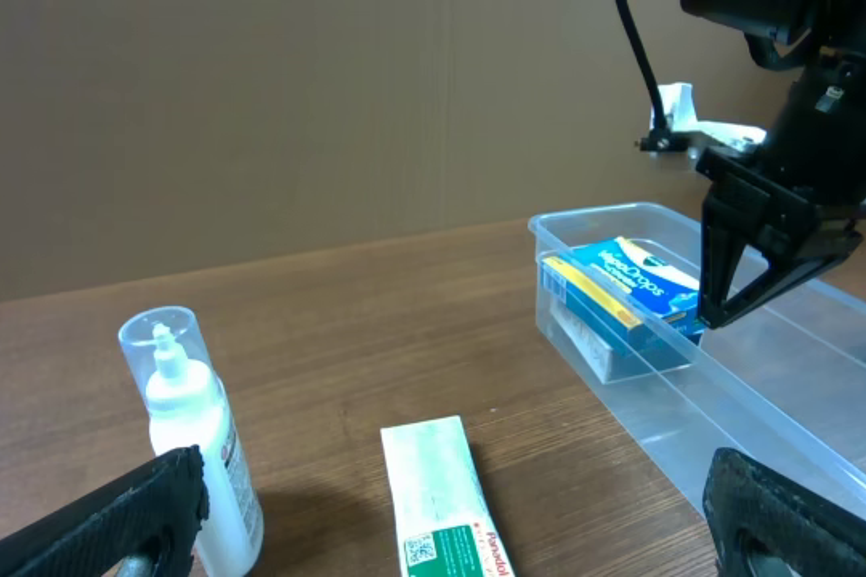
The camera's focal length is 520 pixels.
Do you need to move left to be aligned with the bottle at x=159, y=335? yes
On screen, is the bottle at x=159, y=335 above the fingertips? Yes.
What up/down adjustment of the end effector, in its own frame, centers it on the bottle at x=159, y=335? For the arm to point straight at the bottle at x=159, y=335, its up/down shift in the gripper's frame is 3.6 centimeters down.
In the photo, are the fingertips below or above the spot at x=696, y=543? In the photo, the fingertips are above the spot at x=696, y=543.
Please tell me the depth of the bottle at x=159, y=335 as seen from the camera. The distance between the lens and the bottle at x=159, y=335 is 20.8 centimeters.
